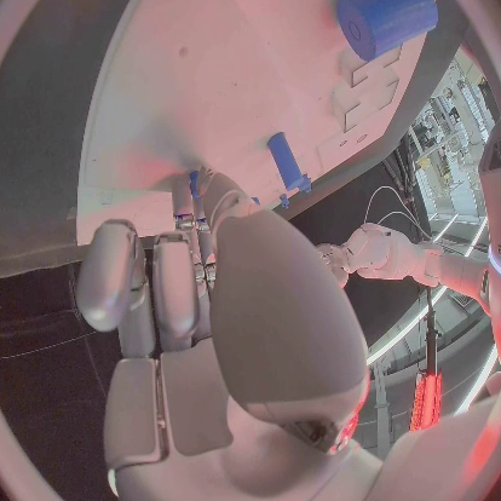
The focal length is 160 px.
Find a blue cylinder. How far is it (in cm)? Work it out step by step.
Position in the image: (292, 176)
Edges: (274, 135), (296, 187)
Size in pixels = sqrt((296 - 274)^2 + (187 - 135)^2) = 56 px
Real size ≈ 4.1 cm
Depth = focal length * real size / size in pixels = 160 * 4.1 / 56 = 11.7 cm
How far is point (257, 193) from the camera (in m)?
0.263
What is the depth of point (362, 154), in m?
0.331
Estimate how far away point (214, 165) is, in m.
0.144
